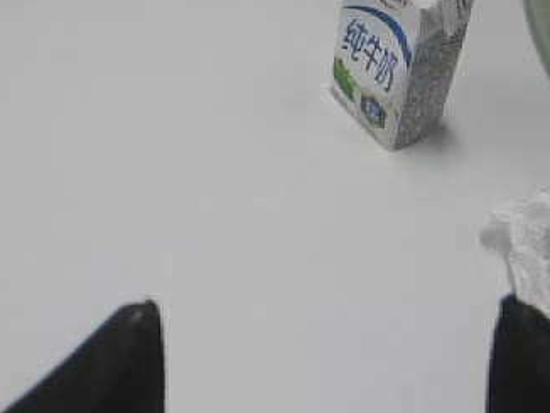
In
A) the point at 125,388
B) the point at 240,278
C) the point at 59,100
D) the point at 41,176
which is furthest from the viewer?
the point at 59,100

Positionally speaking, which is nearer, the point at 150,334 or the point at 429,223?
the point at 150,334

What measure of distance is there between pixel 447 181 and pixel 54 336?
22.7 centimetres

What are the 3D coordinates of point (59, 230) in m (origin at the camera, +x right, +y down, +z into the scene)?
(-0.110, 0.012, 0.434)

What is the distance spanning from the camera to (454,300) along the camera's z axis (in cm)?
41.6

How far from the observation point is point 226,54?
535 millimetres

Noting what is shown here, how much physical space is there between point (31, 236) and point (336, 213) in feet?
0.520

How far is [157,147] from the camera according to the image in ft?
1.564

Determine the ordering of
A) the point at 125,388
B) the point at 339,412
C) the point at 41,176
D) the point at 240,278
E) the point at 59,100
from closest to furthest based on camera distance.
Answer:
the point at 125,388 < the point at 339,412 < the point at 240,278 < the point at 41,176 < the point at 59,100

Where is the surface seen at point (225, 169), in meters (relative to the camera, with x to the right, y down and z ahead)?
(-0.028, -0.021, 0.467)

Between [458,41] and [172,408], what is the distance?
0.236 metres

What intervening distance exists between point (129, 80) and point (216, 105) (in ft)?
0.193

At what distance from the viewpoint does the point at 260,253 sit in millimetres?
429

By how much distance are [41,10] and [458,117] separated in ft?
0.932

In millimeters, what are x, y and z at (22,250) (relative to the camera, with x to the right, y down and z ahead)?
(-126, 21, 424)

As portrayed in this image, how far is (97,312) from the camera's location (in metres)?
0.402

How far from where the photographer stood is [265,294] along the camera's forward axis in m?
0.413

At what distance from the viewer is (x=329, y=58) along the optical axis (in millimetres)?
538

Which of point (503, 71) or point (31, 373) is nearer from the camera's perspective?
point (31, 373)

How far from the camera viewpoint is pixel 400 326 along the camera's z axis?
1.327ft

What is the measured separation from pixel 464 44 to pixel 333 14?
0.094m

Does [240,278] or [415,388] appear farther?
[240,278]

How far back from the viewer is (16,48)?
52.8 centimetres
